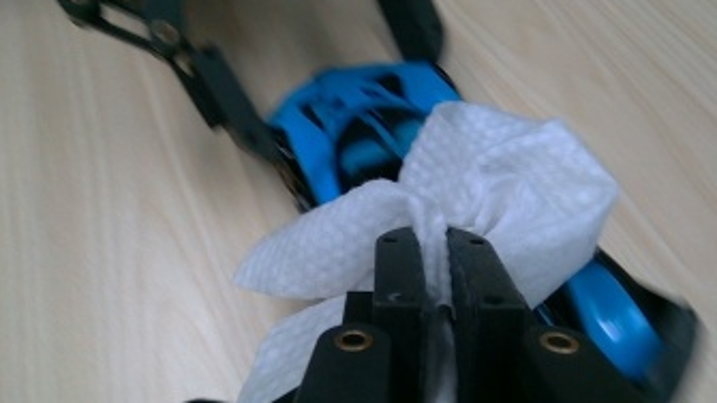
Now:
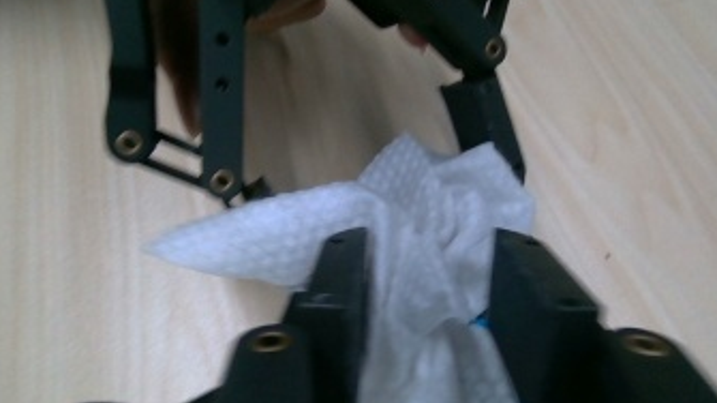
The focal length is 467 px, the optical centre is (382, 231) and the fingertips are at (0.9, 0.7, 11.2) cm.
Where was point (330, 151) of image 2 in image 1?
[278, 66]
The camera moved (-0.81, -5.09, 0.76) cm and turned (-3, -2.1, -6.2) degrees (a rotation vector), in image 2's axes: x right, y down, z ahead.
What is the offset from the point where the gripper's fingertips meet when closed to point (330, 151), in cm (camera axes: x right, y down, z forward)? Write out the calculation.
Same point in image 1: (278, 66)
Lens distortion: small
Without the rotation = (278, 66) rotated by (3, 2.1, 6.2) degrees = (314, 30)
Parallax in y = 30 - 151 = -121 px
Pixels from centre = 30 - 231 = -201 px
Depth = (focal length · move down - pixels from centre · move ahead) / parallax = (467 · (-5.09) - (-201) · 0.76) / (-121) = (-2377.03 - (-152.76)) / (-121) = -2224.27 / (-121) = 18.4 cm
Right of the camera = (x - centre x) · depth / focal length = (330 - 382) · 18.4 / 467 = -2.0 cm
Down from the camera = (y - centre y) · depth / focal length = (151 - 231) · 18.4 / 467 = -3.2 cm
Offset = (right, down, depth) - fingertips = (-2.0, -3.2, 18.4) - (0.9, 0.7, 11.2) = (-2.9, -3.9, 7.2) cm
Between the fingers? no
